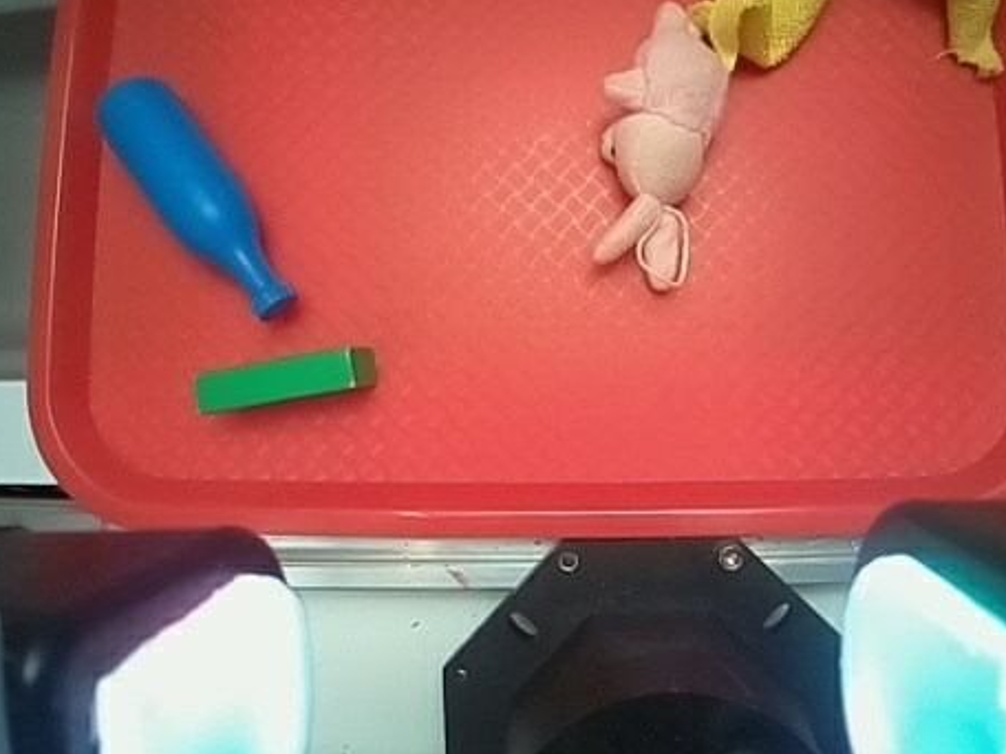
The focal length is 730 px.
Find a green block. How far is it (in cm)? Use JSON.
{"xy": [285, 382], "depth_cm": 28.2}
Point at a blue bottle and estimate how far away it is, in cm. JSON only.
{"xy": [190, 190], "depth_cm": 28.9}
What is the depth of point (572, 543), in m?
0.28
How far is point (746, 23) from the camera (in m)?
0.30
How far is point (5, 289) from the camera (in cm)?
32.6
